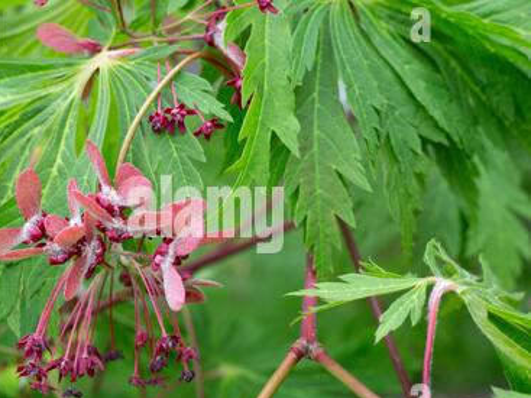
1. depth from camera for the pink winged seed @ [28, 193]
Looks like 33.4 cm.
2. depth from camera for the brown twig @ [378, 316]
Looks like 39.3 cm.
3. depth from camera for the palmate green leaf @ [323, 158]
Looks like 36.5 cm.
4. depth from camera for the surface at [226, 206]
Looks like 34.7 cm.
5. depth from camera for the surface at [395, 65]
Looks like 37.9 cm.
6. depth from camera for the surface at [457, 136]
Looks like 39.1 cm.
